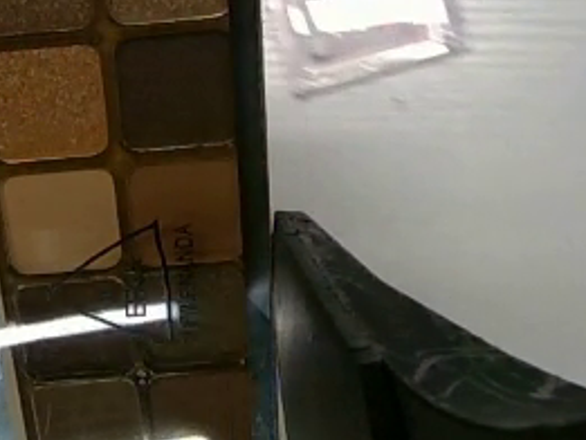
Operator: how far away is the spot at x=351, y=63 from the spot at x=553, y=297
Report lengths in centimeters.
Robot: 11.0cm.
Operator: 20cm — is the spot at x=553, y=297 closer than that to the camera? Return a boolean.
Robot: False
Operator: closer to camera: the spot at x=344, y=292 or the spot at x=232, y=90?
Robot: The spot at x=344, y=292.
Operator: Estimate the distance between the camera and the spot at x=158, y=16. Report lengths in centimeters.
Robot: 12.5cm.
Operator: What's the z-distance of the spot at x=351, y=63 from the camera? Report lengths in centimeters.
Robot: 33.2cm.
